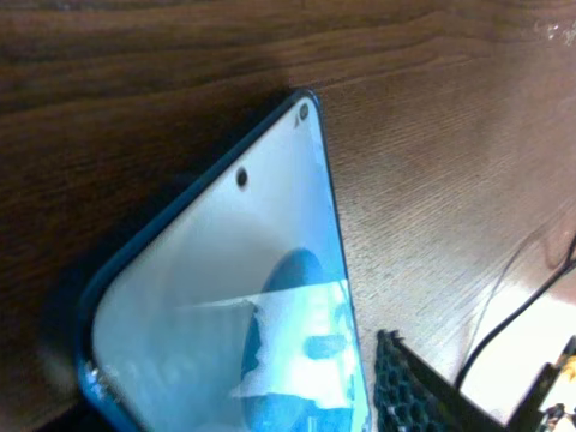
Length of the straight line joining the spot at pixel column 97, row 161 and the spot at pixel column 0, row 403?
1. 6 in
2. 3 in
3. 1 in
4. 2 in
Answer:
4. 2 in
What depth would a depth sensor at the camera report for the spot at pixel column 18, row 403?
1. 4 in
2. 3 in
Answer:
2. 3 in
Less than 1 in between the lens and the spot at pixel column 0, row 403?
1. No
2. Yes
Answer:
1. No
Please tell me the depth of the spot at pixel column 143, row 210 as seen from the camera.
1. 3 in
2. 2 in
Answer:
1. 3 in
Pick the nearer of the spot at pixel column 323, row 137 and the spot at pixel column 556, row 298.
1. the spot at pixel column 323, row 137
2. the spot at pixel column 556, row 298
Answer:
1. the spot at pixel column 323, row 137
